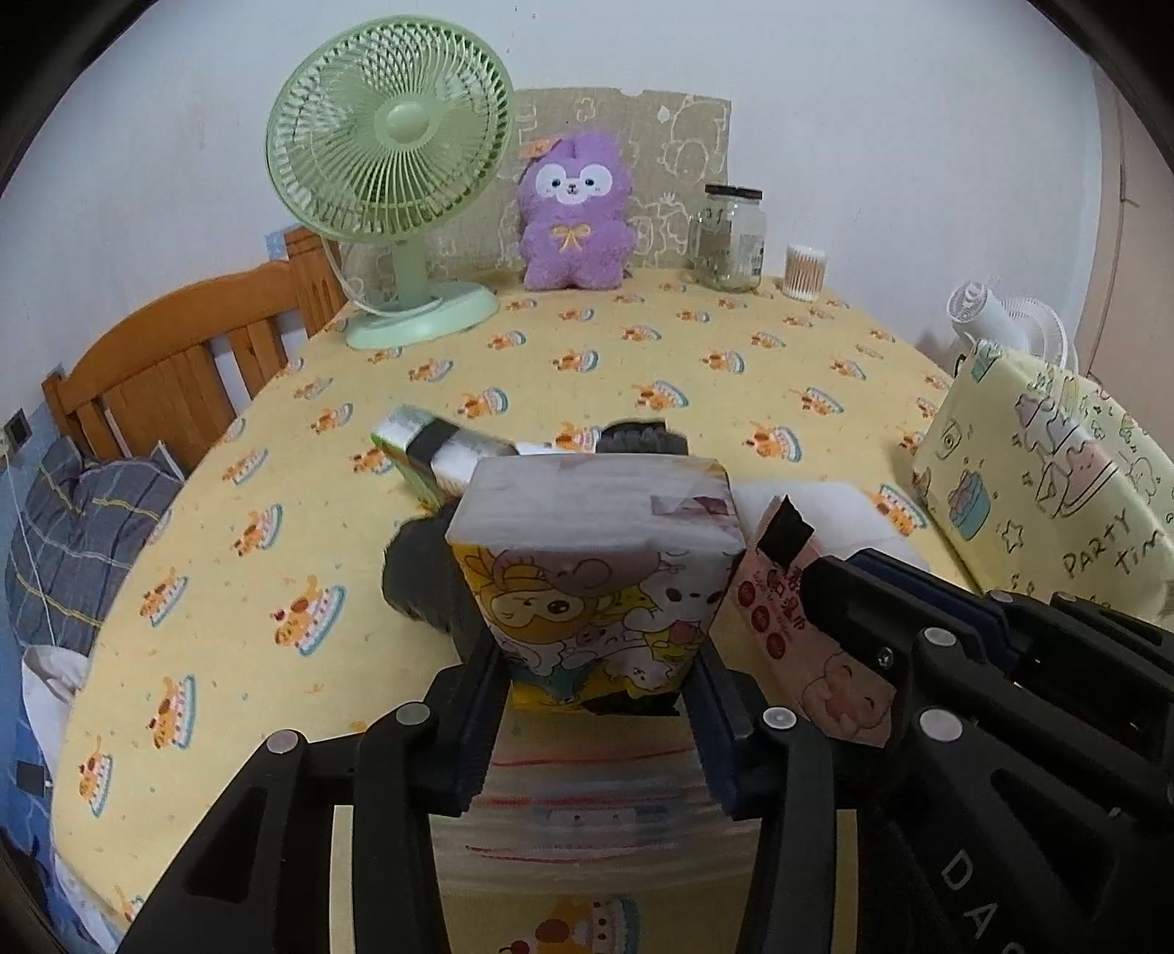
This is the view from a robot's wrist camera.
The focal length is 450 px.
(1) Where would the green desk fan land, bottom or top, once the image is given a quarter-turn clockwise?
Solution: top
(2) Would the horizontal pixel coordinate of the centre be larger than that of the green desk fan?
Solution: yes
